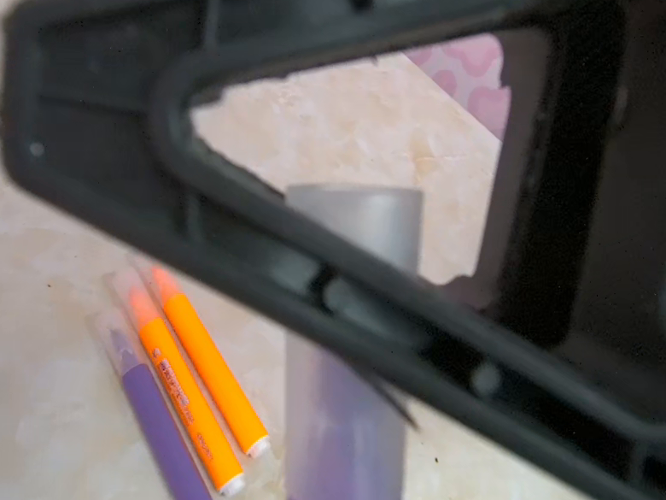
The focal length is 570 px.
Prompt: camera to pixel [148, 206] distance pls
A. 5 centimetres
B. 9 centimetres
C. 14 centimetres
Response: A

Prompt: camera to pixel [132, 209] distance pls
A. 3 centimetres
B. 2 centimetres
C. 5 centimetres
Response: C

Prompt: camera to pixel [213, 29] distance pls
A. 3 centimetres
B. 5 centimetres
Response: B

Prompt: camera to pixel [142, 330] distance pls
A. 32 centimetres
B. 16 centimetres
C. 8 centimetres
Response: A

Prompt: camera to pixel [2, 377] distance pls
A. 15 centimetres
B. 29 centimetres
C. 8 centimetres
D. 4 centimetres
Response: B

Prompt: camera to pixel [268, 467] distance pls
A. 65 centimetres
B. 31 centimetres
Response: B

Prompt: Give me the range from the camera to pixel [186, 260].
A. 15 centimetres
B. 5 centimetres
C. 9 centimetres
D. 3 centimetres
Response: B

